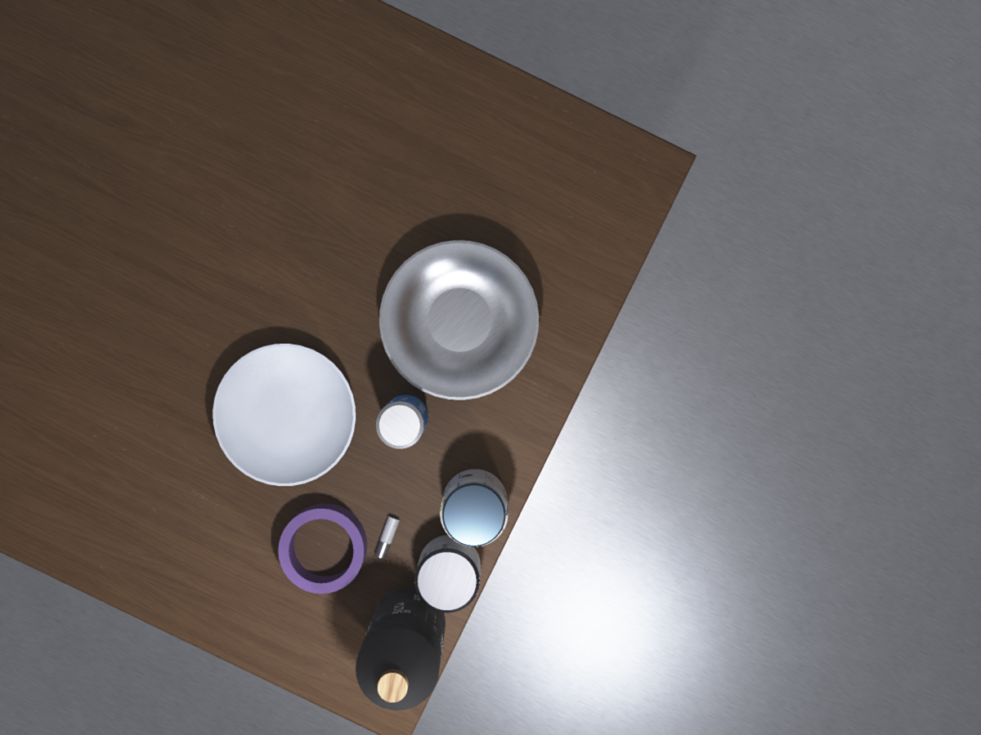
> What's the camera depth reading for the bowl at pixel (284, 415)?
About 183 cm
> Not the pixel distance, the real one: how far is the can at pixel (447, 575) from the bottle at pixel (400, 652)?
About 17 cm
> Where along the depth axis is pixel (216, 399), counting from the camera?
About 180 cm
